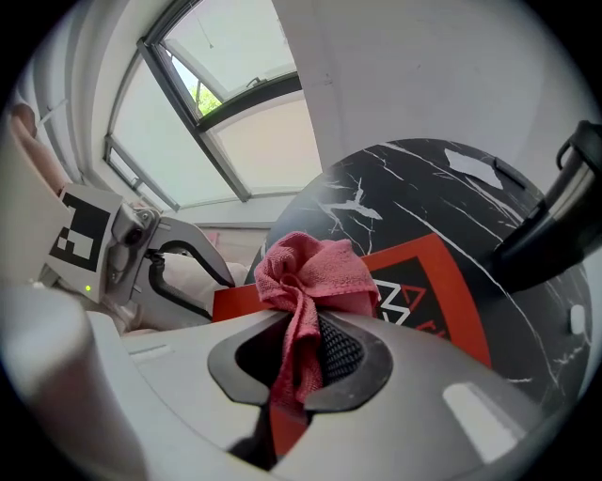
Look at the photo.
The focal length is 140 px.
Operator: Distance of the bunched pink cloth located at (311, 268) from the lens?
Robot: 11.0cm
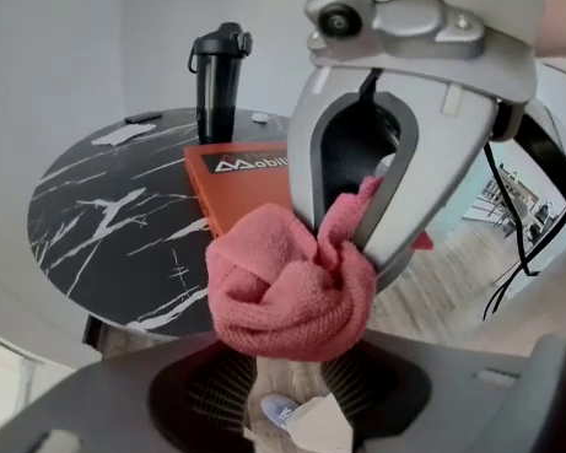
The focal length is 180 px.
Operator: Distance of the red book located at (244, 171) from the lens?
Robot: 20.1cm
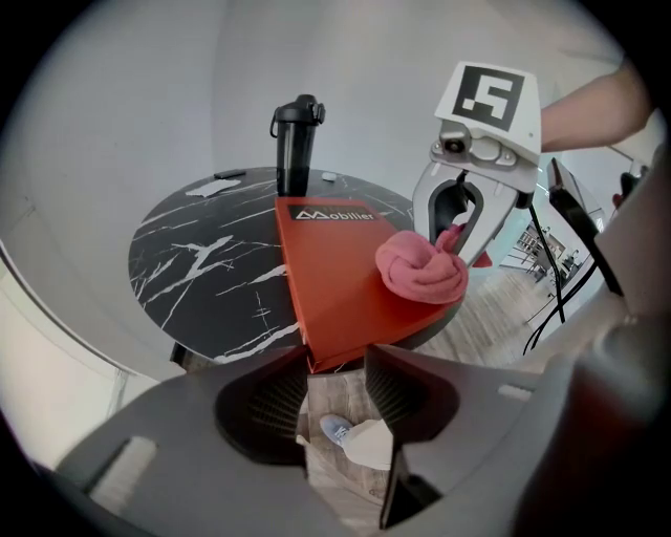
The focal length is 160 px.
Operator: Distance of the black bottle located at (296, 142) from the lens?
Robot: 25.5cm
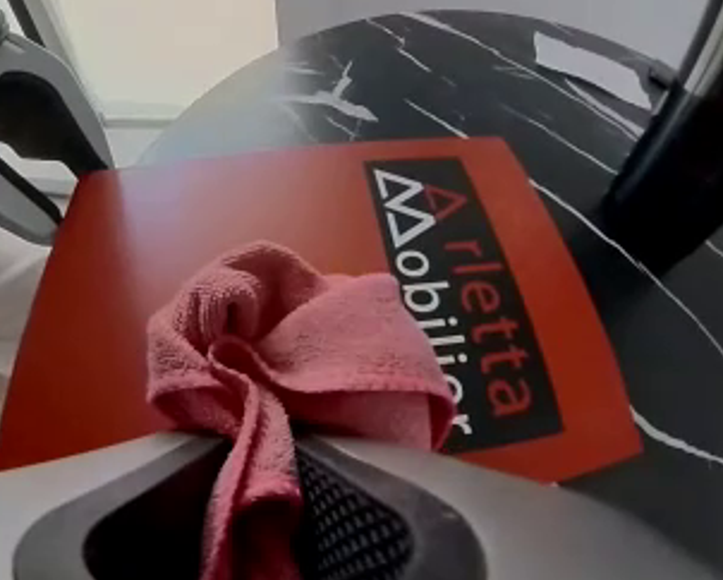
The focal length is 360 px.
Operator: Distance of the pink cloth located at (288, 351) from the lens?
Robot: 10.7cm
